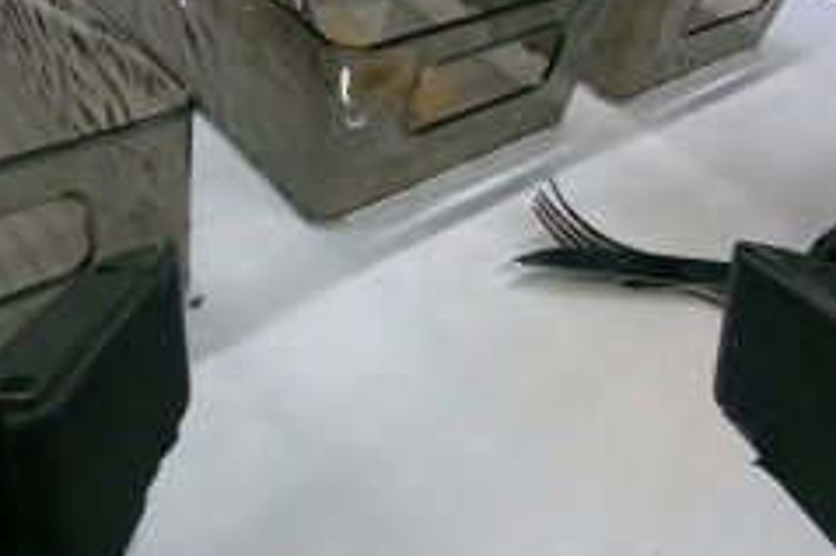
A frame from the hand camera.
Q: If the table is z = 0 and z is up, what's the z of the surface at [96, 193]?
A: About 60 mm.
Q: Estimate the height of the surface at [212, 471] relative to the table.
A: About 0 mm.
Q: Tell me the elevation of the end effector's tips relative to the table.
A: About 117 mm.
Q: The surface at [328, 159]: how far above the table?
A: About 33 mm.
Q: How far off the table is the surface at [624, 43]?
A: About 32 mm.
